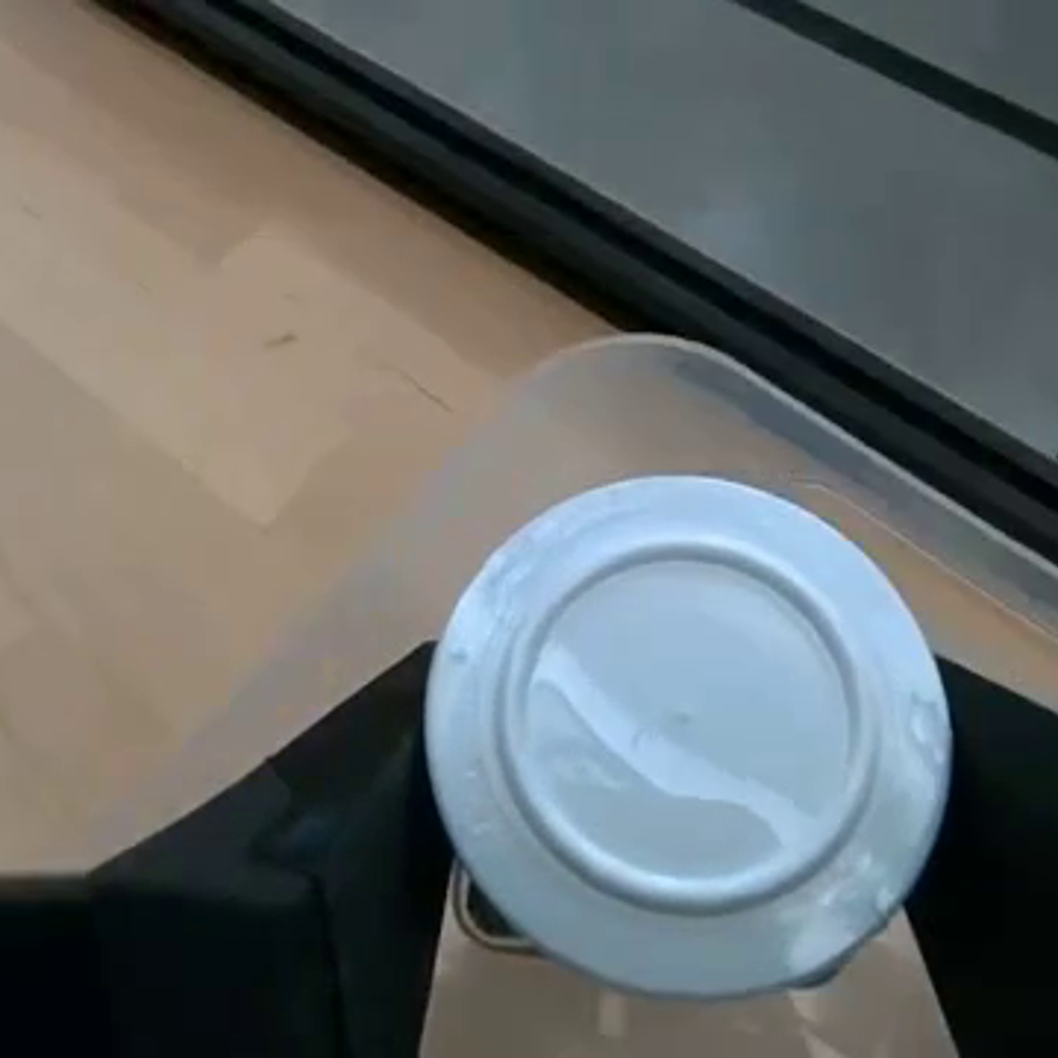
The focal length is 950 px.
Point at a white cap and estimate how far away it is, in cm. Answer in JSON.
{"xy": [692, 724], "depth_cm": 8.3}
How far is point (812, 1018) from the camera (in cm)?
19.1
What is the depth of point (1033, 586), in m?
0.229
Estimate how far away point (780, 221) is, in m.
1.448
